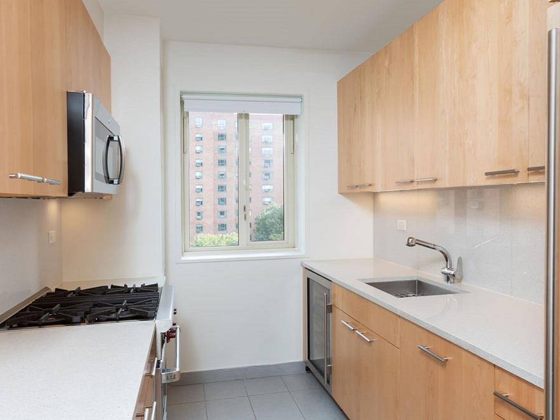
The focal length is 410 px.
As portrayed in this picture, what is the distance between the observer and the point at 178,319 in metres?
3.08

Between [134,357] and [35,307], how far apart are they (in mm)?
822

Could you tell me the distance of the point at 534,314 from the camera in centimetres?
166

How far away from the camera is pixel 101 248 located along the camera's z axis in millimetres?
2668

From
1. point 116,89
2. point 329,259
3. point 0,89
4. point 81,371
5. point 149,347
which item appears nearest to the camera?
point 0,89

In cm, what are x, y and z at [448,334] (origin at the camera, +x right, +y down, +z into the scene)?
(60, 45, 146)

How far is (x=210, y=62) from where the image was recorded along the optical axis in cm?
311

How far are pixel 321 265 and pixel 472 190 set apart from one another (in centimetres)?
124

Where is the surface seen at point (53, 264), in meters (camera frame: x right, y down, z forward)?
(-1.32, 0.32, 2.39)

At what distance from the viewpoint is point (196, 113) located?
10.9 ft

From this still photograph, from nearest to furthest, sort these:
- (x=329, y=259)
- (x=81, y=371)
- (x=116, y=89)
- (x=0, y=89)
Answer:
(x=0, y=89) → (x=81, y=371) → (x=116, y=89) → (x=329, y=259)

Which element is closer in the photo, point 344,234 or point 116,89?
point 116,89

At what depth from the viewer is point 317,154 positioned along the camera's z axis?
3.31 m

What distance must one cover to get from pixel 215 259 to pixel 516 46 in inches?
92.0

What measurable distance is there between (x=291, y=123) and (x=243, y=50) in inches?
27.6

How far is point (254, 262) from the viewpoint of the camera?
321 cm

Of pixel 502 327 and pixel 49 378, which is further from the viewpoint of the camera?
pixel 502 327

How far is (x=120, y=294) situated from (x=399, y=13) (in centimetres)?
240

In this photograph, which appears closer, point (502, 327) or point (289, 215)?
point (502, 327)

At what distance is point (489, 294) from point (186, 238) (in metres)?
2.23

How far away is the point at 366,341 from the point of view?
7.11 ft

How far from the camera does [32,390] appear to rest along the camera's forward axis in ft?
3.53

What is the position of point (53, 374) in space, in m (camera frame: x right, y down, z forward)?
(-0.65, 0.47, 1.17)
